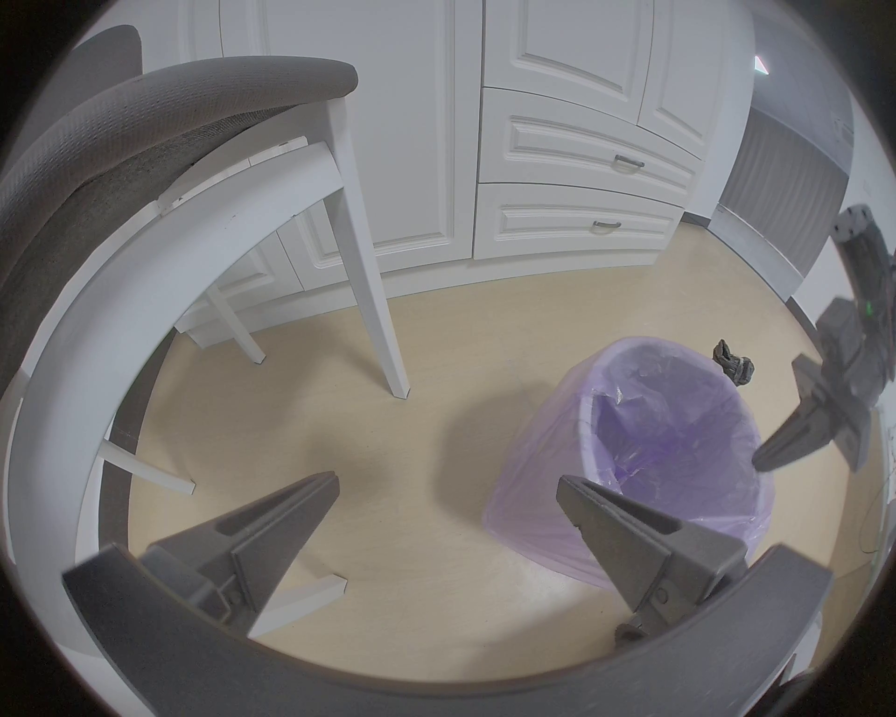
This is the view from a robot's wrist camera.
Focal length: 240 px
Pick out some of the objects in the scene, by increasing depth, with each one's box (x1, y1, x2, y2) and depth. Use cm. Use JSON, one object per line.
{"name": "white cabinet", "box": [175, 232, 303, 331], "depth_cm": 42.8}
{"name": "white cabinet", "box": [475, 184, 683, 259], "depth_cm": 49.2}

